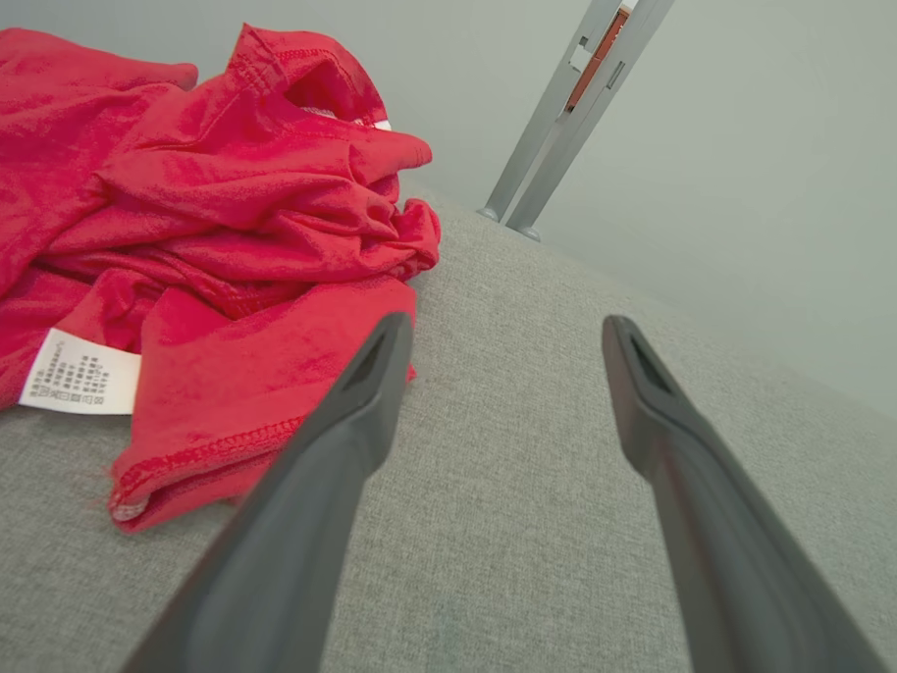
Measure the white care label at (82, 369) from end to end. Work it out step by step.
Real span ≈ 2.4 cm
Endpoints: (75, 412), (88, 342)
Span in pixels = √((88 - 75)² + (412 - 342)²) = 71 px
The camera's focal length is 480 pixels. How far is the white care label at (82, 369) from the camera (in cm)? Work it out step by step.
Depth = focal length × real span / span in pixels = 480 × 2.4 / 71 = 16.2 cm
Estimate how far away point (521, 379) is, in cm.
27.7
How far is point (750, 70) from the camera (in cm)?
58.8
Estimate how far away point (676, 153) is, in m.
0.660
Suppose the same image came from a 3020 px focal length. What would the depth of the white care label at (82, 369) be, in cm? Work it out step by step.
Depth = focal length × real span / span in pixels = 3020 × 2.4 / 71 = 102.1 cm
